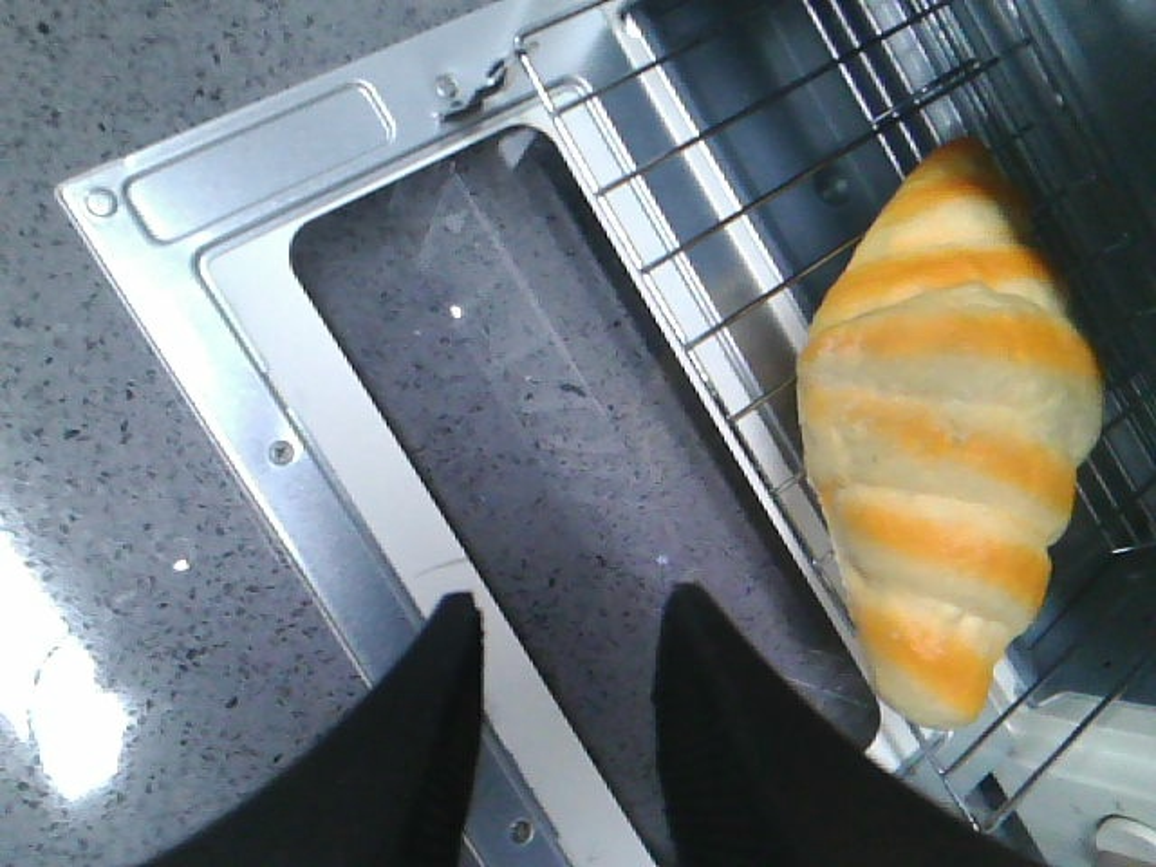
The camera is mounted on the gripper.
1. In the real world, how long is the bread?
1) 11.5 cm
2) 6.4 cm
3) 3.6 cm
1
